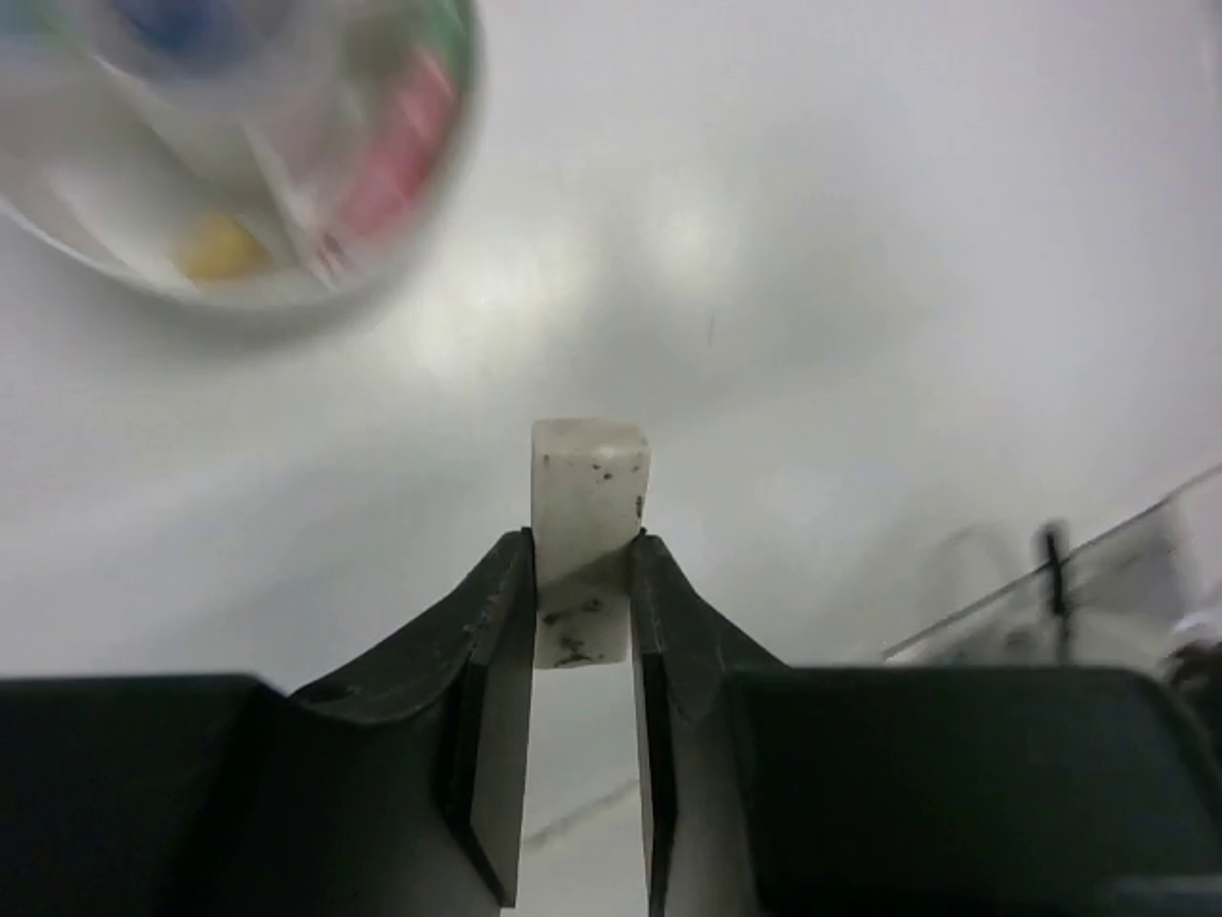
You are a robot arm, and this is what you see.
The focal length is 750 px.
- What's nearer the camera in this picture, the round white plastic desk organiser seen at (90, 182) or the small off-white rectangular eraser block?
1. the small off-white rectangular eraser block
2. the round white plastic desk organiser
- 1
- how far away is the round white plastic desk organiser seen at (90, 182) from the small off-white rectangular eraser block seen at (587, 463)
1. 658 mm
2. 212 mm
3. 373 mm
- 2
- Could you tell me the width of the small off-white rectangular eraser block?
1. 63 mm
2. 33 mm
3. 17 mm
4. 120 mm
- 3
